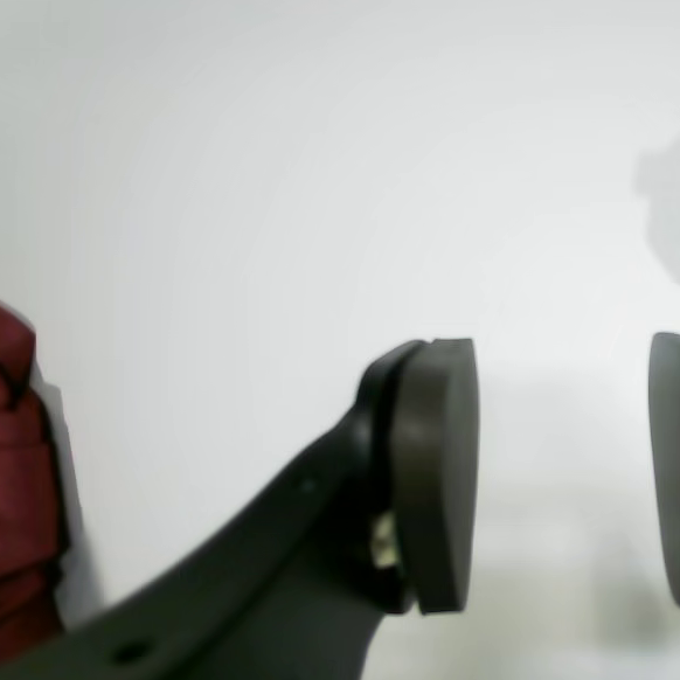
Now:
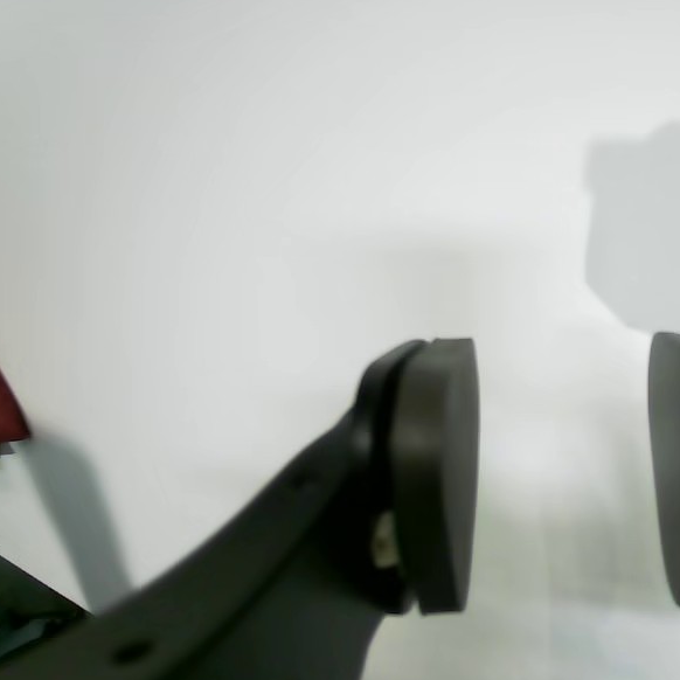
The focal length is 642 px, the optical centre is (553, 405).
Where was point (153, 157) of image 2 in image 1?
[137, 264]
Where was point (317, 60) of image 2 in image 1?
[259, 185]
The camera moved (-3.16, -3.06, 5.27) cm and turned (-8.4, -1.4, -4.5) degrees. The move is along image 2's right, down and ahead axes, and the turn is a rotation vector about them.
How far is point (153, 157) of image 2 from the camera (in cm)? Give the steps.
Match in image 1: (137, 264)
Lens distortion: small
Corrected for the turn = (137, 264) rotated by (8.4, 1.4, 4.5) degrees = (156, 131)
Disparity in y = 131 − 157 = -26 px
Pixels from centre = 131 − 405 = -274 px
Depth = (focal length × move down − pixels from centre × move ahead) / disparity = (642 × (-3.06) − (-274) × 5.27) / (-26) = (-1964.52 − (-1443.98)) / (-26) = -520.54 / (-26) = 20.0 cm
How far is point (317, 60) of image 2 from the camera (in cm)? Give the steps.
Match in image 1: (259, 185)
Lens distortion: small
Corrected for the turn = (259, 185) rotated by (8.4, 1.4, 4.5) degrees = (282, 53)
Disparity in x = 282 − 317 = -35 px
Pixels from centre = 282 − 553 = -271 px
Depth = (focal length × move right − pixels from centre × move ahead) / disparity = (642 × (-3.16) − (-271) × 5.27) / (-35) = (-2028.72 − (-1428.17)) / (-35) = -600.55 / (-35) = 17.2 cm
